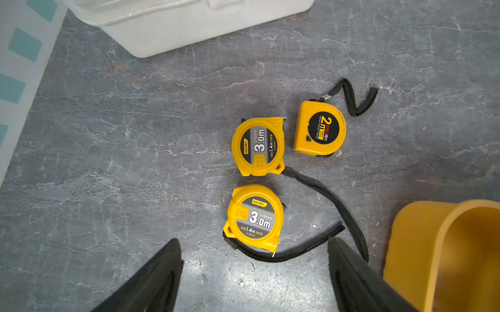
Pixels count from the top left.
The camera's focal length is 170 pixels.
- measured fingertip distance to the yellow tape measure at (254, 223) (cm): 9
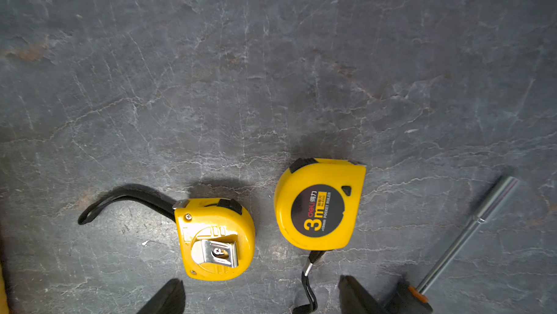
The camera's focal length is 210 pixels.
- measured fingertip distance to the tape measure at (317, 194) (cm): 7
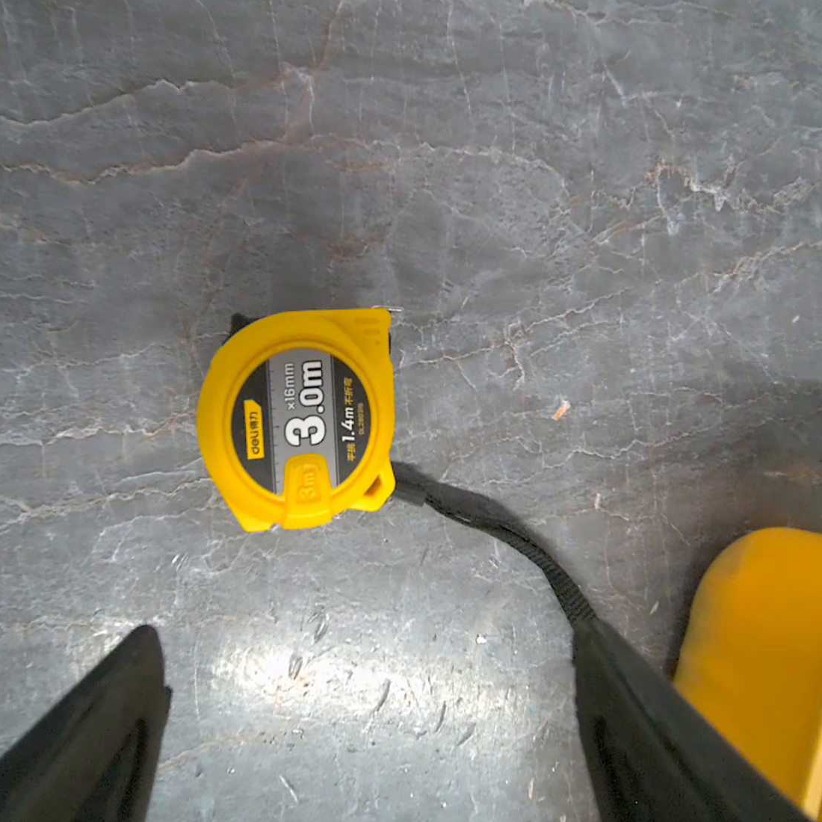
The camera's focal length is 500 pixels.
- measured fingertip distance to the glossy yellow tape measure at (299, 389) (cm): 7
